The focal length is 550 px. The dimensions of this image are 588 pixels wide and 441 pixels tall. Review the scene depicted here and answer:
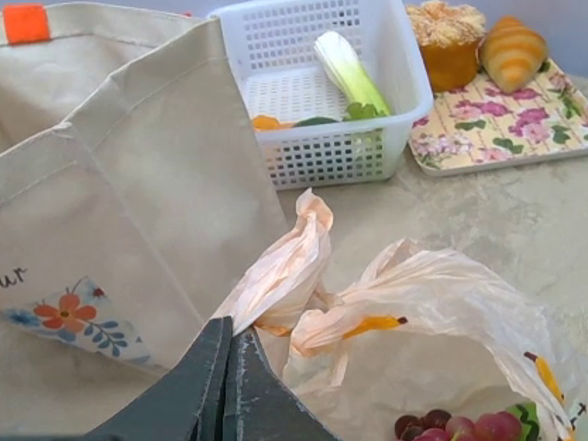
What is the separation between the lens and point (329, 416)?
0.347 m

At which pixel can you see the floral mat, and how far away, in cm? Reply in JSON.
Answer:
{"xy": [508, 120], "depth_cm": 67.0}

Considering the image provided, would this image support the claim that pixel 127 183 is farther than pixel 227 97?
No

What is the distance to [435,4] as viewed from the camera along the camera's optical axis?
2.439 ft

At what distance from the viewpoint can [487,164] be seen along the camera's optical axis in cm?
60.9

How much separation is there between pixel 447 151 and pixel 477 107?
3.78 inches

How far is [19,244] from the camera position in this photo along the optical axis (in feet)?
1.070

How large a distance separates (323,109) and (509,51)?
0.793ft

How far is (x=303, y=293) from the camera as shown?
14.6 centimetres

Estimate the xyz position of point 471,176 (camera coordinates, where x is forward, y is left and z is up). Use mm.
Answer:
(612, -193, 47)

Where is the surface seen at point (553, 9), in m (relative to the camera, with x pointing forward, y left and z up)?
(0.753, -0.342, 0.279)

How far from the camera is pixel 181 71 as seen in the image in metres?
0.366

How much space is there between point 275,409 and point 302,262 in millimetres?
62

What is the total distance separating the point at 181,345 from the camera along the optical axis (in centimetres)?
41.1

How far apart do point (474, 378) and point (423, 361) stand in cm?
3.1

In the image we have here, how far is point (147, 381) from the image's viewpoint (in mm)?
470

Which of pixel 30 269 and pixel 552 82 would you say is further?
pixel 552 82

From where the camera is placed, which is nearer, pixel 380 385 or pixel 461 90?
pixel 380 385
